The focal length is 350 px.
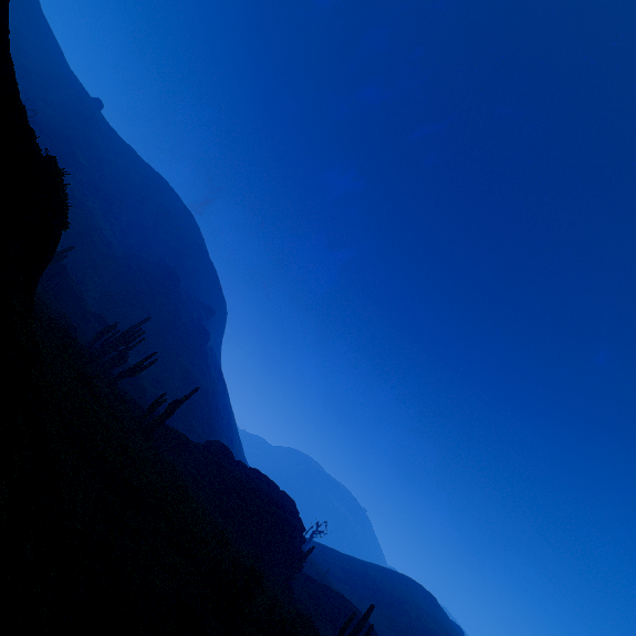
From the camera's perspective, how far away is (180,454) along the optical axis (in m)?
28.9

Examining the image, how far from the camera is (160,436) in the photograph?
28.1 meters

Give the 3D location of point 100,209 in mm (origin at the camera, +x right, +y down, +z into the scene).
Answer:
(-45455, -22673, 74222)

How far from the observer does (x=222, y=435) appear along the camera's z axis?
7457 cm

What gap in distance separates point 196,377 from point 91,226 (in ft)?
110

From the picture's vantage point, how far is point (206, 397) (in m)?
68.7

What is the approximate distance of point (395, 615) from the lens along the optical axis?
2500 inches

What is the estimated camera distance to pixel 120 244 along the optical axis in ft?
248

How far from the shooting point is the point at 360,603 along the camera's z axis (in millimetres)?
61860

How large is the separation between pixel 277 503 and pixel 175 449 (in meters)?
9.99

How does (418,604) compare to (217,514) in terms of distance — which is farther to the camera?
(418,604)

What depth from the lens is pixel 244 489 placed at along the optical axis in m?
28.8

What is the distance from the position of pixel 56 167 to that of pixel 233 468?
30209 mm

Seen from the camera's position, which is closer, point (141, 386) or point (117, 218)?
point (141, 386)

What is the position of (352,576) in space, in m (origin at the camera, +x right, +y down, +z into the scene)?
(6.88, 51.68, 71.74)

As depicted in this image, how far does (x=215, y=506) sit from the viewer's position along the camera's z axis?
25874 millimetres

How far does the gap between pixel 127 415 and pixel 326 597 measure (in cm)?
3059

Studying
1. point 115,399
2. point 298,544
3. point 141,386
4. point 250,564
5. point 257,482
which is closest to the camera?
point 250,564

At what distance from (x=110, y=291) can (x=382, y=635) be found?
70.1 metres

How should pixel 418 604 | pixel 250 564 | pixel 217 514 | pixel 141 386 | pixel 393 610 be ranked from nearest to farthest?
1. pixel 250 564
2. pixel 217 514
3. pixel 141 386
4. pixel 393 610
5. pixel 418 604

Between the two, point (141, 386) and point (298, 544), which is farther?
point (141, 386)

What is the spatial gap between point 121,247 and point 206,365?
101 feet

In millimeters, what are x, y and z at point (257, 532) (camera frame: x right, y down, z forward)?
(-4680, 16528, 27735)
